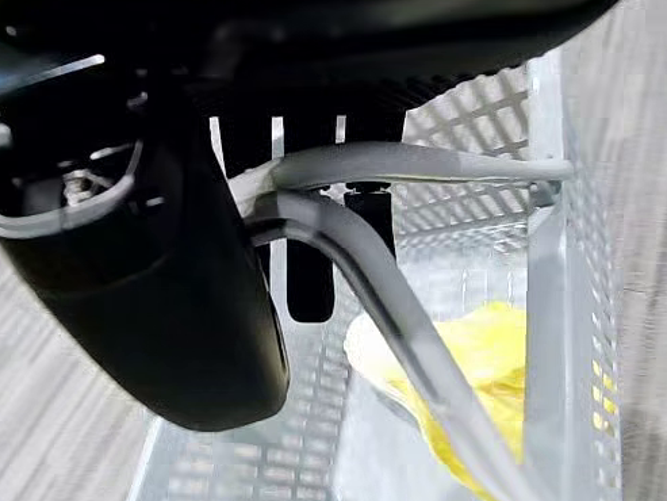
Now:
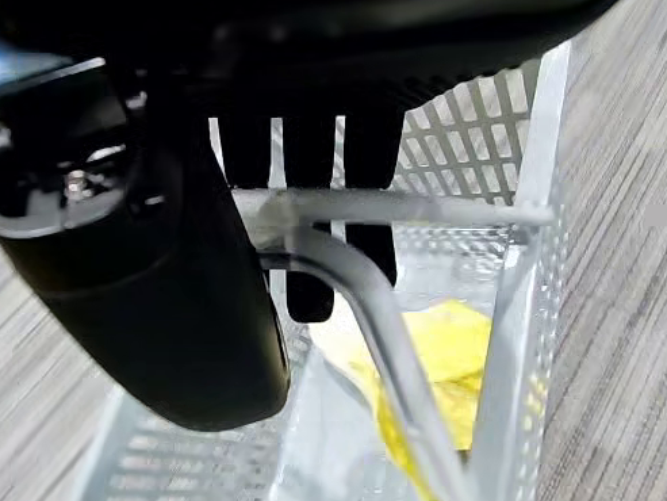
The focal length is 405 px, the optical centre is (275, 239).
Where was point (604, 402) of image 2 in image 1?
[647, 388]
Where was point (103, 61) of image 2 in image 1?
on the gripper
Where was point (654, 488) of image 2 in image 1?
out of view
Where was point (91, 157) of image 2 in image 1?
on the gripper
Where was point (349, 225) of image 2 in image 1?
moved
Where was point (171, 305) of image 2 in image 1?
on the gripper
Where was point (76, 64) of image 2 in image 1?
on the gripper
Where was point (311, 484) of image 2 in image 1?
out of view
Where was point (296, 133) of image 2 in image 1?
on the gripper
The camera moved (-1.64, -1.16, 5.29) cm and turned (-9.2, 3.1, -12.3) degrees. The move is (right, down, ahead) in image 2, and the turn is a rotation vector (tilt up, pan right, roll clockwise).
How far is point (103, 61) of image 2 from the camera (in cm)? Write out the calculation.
In image 1: it moves with the camera, so can't triangulate
Depth ≈ 5.5 cm
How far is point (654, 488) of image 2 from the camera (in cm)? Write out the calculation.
In image 1: out of view, so can't triangulate
Depth ≈ 46.9 cm
